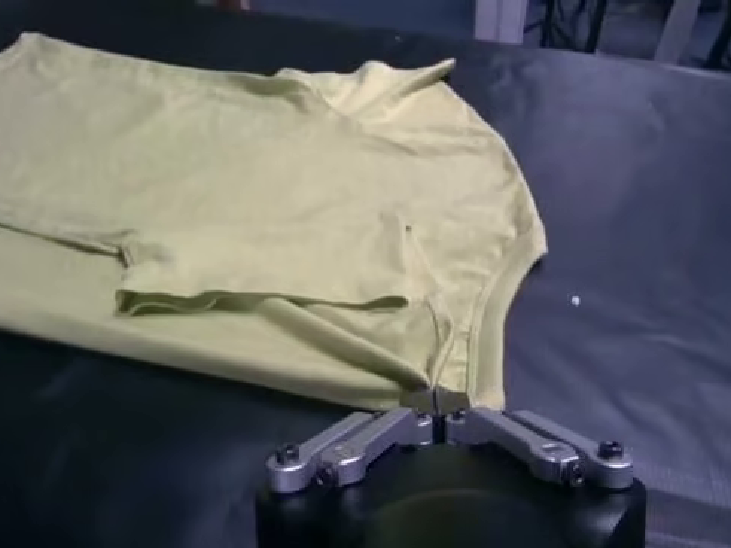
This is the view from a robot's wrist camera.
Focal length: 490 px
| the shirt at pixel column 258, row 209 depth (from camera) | 36.3 cm |
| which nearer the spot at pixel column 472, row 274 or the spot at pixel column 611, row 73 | The spot at pixel column 472, row 274 |
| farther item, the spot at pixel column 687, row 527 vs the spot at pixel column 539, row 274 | The spot at pixel column 539, row 274 |
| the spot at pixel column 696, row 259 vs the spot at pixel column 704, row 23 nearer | The spot at pixel column 696, row 259 |
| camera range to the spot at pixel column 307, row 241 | 33.7 cm |
